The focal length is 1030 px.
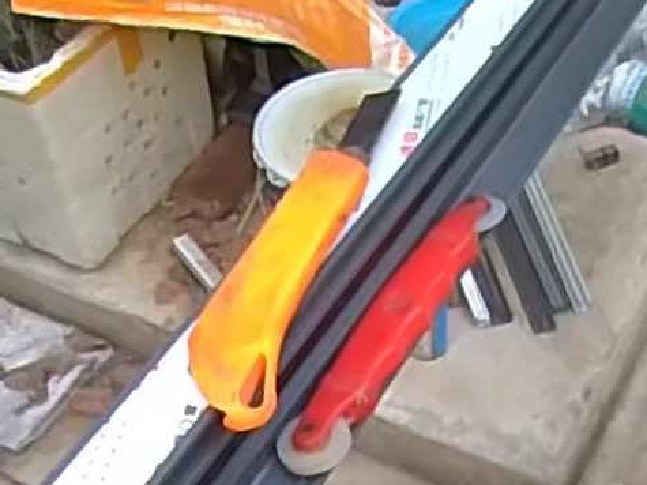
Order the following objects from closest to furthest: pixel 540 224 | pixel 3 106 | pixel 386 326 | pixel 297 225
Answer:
pixel 297 225
pixel 386 326
pixel 3 106
pixel 540 224

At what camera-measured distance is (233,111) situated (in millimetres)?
2081

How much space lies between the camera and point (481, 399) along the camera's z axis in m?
1.572

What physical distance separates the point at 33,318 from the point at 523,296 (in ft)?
2.961

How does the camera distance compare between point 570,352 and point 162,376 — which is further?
point 570,352

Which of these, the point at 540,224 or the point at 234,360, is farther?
the point at 540,224

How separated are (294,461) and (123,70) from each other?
140.2cm

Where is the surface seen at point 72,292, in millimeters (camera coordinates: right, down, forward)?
(-441, 87, 1793)

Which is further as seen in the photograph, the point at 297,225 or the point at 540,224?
the point at 540,224

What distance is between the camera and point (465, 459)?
1.537m

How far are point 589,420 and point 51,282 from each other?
3.155ft

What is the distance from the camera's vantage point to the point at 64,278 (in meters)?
1.828

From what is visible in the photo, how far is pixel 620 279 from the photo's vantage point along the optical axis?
5.714 ft

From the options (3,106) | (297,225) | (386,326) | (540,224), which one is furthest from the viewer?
(540,224)

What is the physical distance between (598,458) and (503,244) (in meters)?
0.385

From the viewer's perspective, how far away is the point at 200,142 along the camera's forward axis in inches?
79.46

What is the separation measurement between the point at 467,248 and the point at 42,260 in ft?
4.806

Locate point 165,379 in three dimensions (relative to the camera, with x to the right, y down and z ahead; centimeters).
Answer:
(-6.2, 5.4, 40.1)

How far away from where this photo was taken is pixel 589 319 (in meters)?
1.692

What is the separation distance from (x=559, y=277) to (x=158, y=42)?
80.9 cm

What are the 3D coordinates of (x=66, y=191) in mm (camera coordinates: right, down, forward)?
(-431, -85, 1703)

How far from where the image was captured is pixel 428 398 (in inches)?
61.77

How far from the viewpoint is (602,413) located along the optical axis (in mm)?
1634
